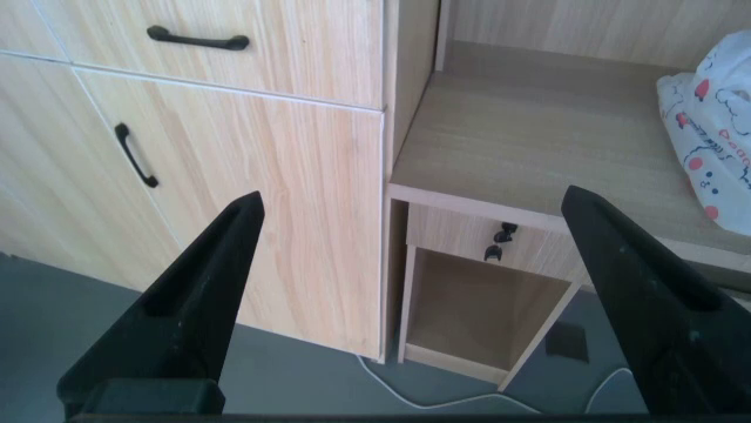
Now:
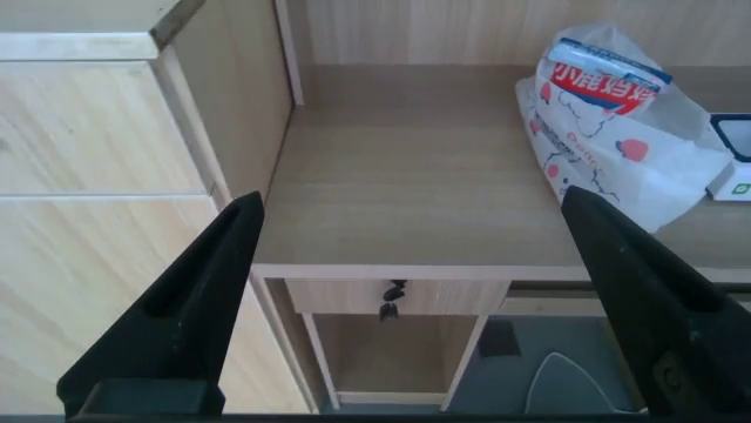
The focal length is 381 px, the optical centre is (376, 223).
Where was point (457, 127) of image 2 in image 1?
[583, 110]
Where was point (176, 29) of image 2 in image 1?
out of view
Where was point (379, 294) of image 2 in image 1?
[487, 238]
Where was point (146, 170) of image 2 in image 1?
[343, 82]
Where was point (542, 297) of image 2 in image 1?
hidden
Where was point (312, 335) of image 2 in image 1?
[408, 273]
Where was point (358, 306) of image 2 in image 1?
[464, 247]
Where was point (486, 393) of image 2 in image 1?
[546, 387]
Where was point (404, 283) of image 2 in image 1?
[513, 230]
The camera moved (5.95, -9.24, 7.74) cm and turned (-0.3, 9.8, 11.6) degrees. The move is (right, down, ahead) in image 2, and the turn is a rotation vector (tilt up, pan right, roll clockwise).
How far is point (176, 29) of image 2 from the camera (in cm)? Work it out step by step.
Same point in image 1: out of view, so can't triangulate
Depth: about 26.3 cm
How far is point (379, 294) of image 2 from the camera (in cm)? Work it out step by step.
Same point in image 1: (487, 238)
Lens distortion: small
Without the rotation = (487, 238) rotated by (0.3, -9.8, -11.6) degrees = (420, 220)
Parallax in y = 220 - 294 = -74 px
Pixels from centre = 220 - 223 = -3 px
Depth = (focal length * move down - pixels from centre * move ahead) / parallax = (381 * (-9.24) - (-3) * 7.74) / (-74) = (-3520.44 - (-23.22)) / (-74) = -3497.22 / (-74) = 47.3 cm
